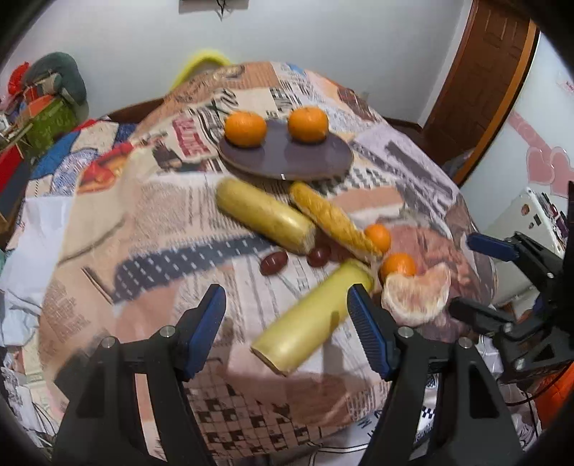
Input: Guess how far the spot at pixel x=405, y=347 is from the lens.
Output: approximately 64 mm
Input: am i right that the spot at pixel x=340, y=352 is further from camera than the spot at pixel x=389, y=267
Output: no
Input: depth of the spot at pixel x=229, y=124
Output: approximately 277 mm
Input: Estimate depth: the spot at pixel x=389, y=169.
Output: approximately 325 mm
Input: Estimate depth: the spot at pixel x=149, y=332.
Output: approximately 140 mm
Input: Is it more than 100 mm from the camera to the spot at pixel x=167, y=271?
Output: yes
